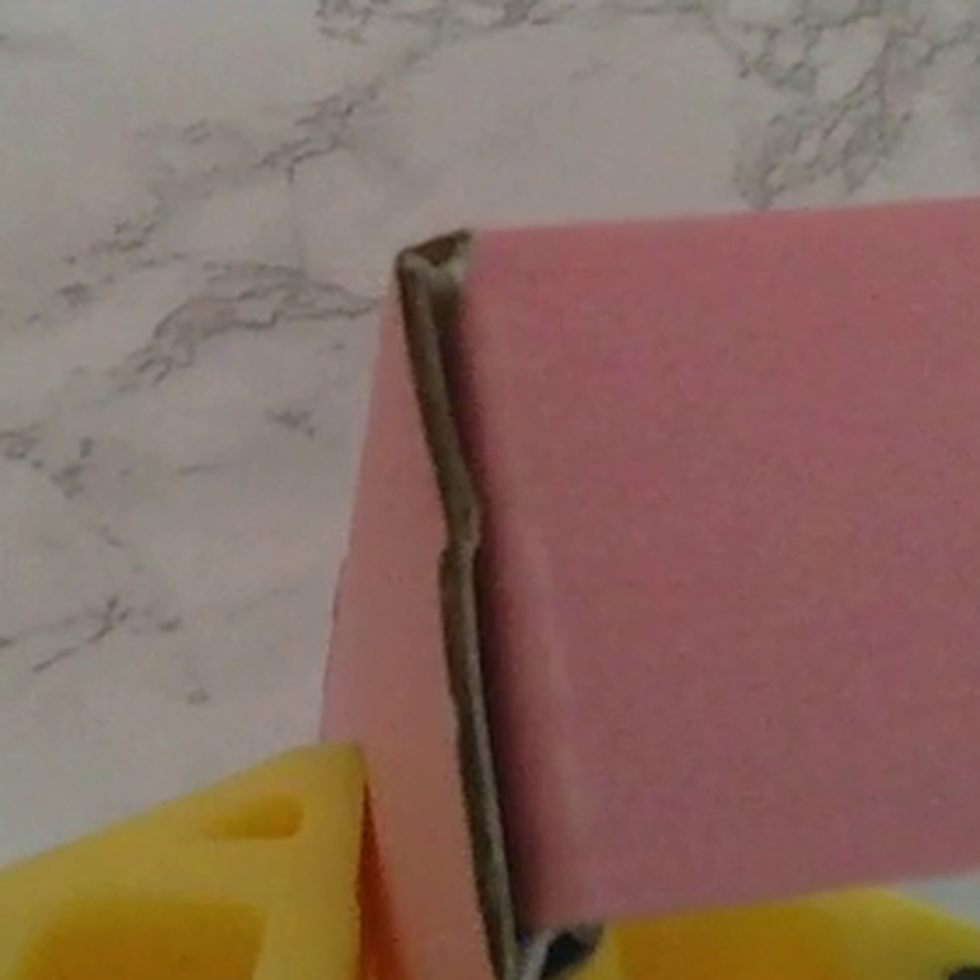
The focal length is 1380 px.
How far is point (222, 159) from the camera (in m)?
0.221
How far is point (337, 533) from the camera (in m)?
0.195
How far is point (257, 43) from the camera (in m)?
0.236
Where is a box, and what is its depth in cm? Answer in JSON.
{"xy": [810, 551], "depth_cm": 5.4}
